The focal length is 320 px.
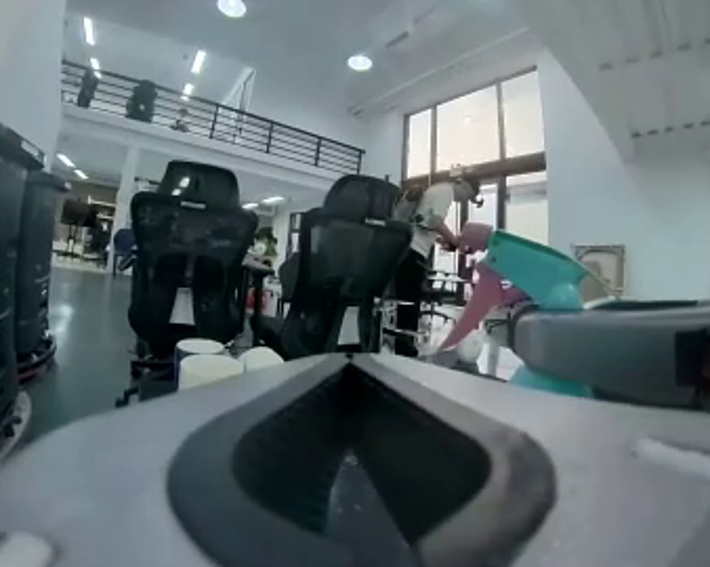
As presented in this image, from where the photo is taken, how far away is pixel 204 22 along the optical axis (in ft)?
13.610

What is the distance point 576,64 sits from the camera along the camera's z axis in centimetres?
174.4

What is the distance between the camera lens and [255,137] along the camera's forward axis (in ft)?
18.719

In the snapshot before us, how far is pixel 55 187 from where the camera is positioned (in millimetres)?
1163

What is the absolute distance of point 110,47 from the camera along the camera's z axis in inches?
171.47

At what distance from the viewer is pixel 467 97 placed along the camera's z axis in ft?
17.504

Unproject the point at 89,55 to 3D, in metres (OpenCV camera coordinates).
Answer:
(-5.999, -4.623, 4.467)

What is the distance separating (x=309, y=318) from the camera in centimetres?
127.4

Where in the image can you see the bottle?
(536, 274)

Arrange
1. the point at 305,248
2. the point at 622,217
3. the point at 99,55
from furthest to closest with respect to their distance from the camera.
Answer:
the point at 99,55, the point at 622,217, the point at 305,248

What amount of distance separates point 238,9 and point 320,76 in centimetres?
245.6

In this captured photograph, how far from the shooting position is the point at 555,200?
408.6cm

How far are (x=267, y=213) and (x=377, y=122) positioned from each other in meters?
3.365

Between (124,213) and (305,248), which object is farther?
(124,213)

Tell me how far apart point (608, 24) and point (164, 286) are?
313.3cm

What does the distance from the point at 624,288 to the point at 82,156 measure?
888.3 centimetres

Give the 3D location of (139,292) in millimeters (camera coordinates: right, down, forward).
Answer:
(-910, 82, 1221)
